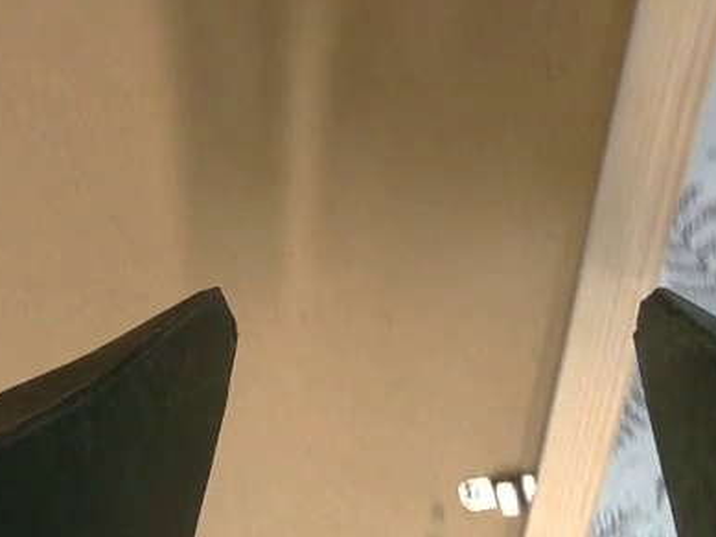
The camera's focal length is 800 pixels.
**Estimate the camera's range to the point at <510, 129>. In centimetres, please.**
The depth of the point at <510, 129> is 16.4 cm.

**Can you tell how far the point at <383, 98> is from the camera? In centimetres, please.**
The distance between the lens and the point at <383, 98> is 16.8 cm.

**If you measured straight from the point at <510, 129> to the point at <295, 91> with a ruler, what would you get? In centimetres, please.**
The distance separating the point at <510, 129> and the point at <295, 91> is roughly 4.7 cm.

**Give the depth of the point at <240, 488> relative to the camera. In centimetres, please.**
The camera sees the point at <240, 488> at a depth of 22.8 cm.

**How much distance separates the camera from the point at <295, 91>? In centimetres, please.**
The depth of the point at <295, 91> is 17.2 cm.

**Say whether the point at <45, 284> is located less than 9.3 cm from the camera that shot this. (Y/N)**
N

